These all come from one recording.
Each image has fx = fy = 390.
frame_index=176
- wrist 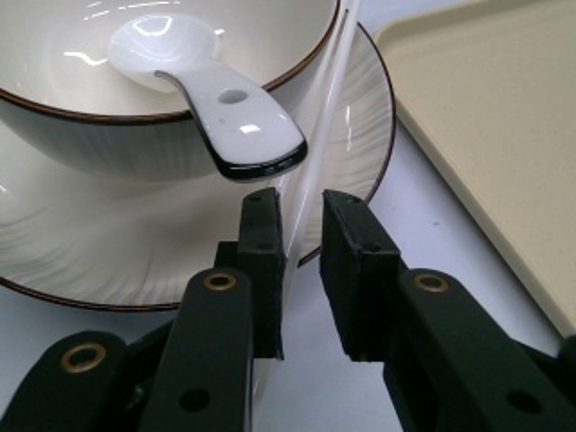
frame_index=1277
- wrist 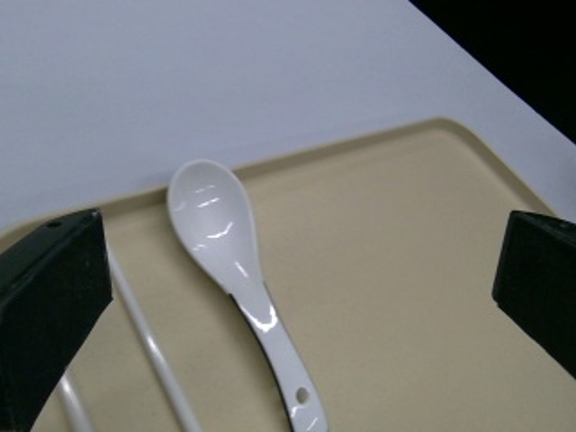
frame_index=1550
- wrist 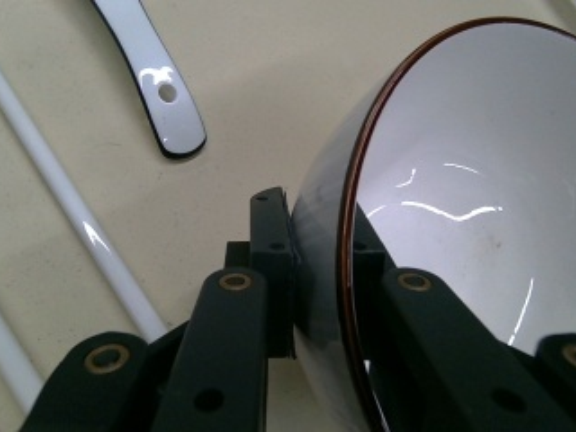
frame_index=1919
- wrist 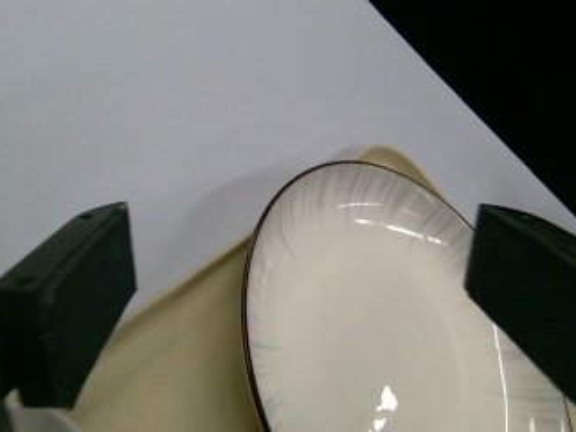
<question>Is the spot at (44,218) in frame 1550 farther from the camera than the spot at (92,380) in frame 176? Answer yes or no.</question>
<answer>Yes</answer>
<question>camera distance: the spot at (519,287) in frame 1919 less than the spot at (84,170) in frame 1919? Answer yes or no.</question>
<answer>Yes</answer>
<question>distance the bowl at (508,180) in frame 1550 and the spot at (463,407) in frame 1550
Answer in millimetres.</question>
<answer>Around 134mm</answer>
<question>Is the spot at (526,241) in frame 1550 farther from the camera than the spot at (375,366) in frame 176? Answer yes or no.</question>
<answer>Yes</answer>
